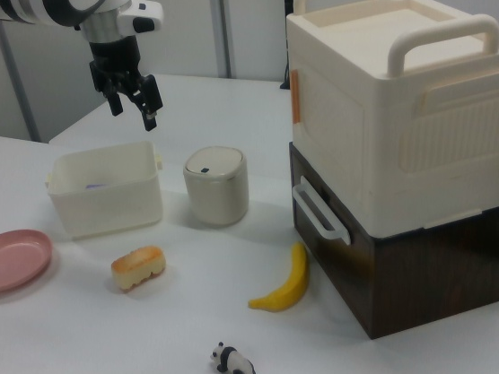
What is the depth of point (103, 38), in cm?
82.7
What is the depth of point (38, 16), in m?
0.730
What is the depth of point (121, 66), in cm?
86.7
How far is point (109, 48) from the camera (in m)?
0.845
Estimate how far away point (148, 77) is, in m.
0.875
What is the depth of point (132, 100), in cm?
90.8
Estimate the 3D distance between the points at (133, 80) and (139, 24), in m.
0.094
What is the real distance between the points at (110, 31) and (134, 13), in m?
0.045
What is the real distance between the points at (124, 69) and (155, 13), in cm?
10.2
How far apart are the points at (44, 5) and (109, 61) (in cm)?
16.6
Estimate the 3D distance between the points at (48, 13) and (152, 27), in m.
0.172
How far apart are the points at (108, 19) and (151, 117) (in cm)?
18.1
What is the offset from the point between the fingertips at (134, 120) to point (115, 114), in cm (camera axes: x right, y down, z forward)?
-3.7, -1.4, 1.9
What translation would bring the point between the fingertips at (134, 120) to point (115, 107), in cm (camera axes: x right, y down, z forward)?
-3.6, -2.6, 1.2
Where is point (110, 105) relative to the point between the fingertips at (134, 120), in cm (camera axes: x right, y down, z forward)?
-4.3, -2.8, 0.4
